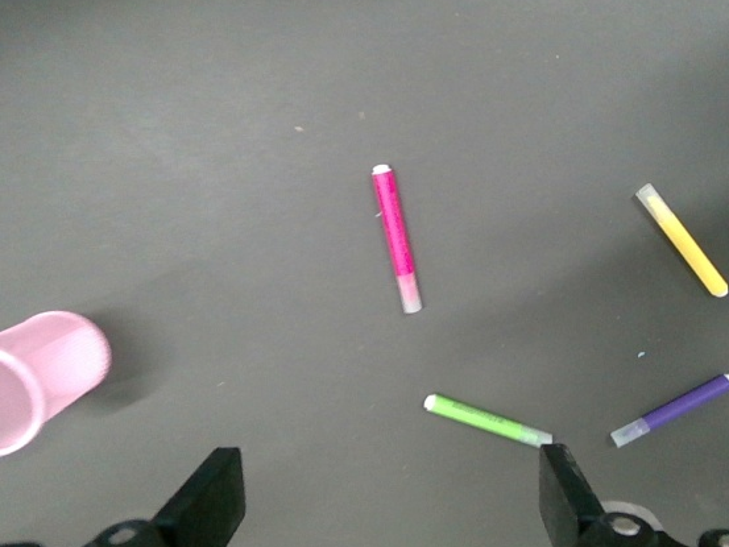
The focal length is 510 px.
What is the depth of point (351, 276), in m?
0.47
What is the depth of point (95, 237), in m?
0.45
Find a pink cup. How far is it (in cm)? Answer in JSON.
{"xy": [54, 353], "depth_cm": 40.5}
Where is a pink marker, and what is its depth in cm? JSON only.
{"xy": [382, 174], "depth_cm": 44.1}
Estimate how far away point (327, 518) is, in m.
0.52
